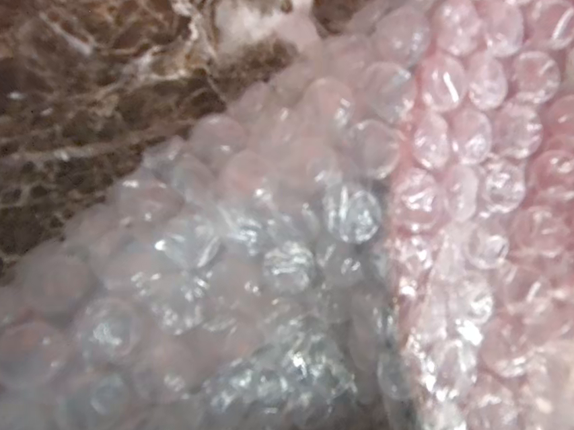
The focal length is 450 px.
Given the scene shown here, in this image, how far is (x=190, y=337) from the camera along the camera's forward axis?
0.093 meters

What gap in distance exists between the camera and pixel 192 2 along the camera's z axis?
0.101 m

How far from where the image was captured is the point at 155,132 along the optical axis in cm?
9.9

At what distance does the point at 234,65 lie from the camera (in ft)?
0.329

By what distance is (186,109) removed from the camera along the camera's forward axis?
100 millimetres

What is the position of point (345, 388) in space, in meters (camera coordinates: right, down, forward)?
(0.012, 0.032, 0.090)

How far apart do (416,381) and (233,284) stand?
0.040m

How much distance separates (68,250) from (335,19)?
70 mm

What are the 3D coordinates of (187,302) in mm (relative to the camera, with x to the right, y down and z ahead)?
(-18, 16, 94)

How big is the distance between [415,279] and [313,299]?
0.068 ft

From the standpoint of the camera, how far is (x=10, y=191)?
9.8cm

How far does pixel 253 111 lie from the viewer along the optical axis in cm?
9.7

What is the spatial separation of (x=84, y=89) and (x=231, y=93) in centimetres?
2.8

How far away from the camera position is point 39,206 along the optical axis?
9.8 cm

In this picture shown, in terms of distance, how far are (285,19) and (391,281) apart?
0.058 m

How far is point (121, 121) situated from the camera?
9.9cm

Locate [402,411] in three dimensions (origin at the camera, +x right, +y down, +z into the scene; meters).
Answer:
(0.023, 0.036, 0.087)
